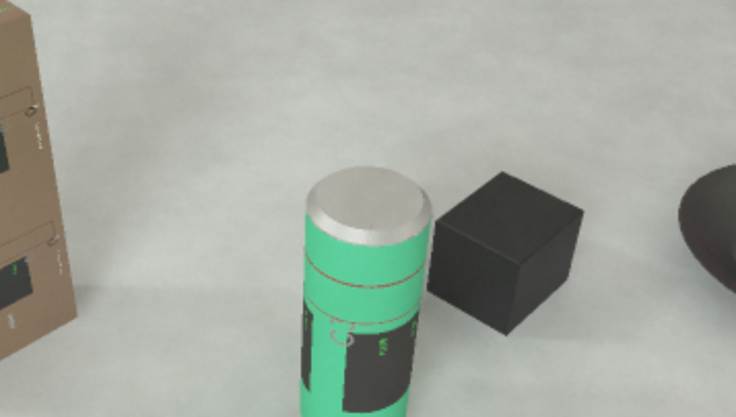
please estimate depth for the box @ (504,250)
around 54.3 cm
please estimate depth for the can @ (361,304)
around 43.6 cm
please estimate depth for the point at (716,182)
around 66.4 cm
